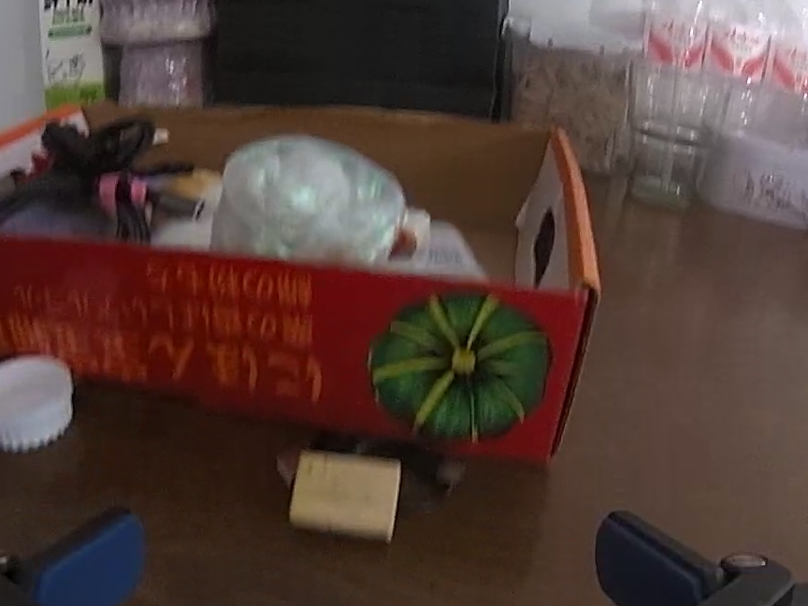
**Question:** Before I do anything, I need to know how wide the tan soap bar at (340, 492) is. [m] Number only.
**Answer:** 0.032

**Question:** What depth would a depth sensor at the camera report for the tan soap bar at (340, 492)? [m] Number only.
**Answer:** 0.210

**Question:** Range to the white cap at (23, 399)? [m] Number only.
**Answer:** 0.239

